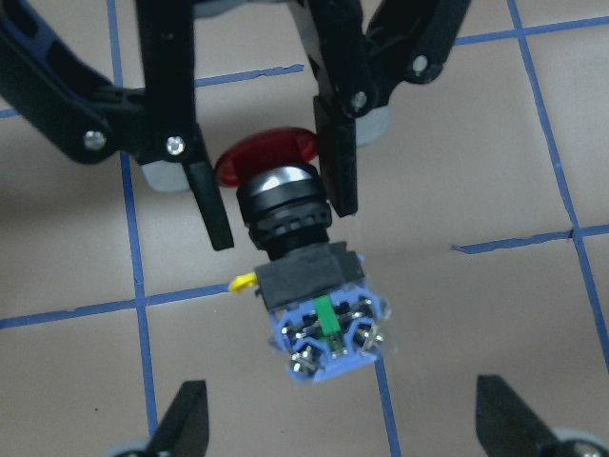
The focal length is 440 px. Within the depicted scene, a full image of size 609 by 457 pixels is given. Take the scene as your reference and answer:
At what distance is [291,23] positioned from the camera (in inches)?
20.78

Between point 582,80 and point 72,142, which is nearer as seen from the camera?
point 72,142

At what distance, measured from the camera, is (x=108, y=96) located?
0.13 metres

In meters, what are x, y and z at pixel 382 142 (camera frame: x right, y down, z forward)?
(0.082, -0.095, 0.499)

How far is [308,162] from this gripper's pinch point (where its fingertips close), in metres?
0.09

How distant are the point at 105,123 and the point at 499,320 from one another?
445mm

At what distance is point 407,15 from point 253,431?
16.66 inches

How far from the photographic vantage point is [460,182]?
1.609 ft

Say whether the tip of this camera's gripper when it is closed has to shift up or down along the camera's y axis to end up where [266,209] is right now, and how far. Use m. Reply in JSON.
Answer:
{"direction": "up", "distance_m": 0.066}

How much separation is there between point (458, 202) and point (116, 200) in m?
0.38

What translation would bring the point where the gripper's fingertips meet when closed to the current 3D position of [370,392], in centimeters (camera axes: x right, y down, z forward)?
(5.1, 11.2, 29.2)

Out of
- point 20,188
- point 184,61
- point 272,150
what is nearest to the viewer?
point 184,61

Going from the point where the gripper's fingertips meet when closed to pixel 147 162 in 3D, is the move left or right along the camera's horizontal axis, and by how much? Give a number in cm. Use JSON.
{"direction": "left", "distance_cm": 6.3}

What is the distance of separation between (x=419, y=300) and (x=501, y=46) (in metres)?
0.32

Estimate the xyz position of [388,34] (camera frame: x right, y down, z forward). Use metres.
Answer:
(0.025, -0.061, 0.141)

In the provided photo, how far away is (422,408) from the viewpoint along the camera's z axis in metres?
0.45

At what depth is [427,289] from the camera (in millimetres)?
470

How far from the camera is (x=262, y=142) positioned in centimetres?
17.2

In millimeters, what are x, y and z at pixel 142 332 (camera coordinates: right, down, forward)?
(-177, 113, 464)

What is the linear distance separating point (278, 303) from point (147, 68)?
9.2 cm

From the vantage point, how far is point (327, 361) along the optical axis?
0.17m

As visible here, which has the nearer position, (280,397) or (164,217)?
(280,397)

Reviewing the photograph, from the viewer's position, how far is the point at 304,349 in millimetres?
172

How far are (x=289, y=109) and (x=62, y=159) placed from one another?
26.5cm

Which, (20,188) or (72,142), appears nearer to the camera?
(72,142)

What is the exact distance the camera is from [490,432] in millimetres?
134

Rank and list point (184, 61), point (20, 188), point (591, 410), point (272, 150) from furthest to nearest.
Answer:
point (20, 188) > point (591, 410) > point (272, 150) > point (184, 61)
